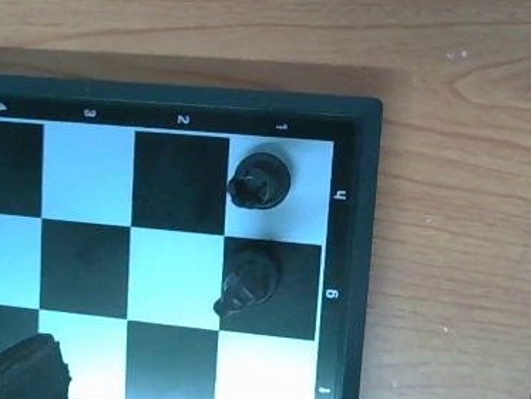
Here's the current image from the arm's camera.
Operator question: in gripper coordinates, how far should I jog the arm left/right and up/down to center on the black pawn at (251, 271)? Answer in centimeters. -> 1.6 left; 2.7 down
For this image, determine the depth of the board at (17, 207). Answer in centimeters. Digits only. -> 18.7
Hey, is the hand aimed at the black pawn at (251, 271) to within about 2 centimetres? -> no
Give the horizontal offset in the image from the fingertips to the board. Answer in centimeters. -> 9.7 left
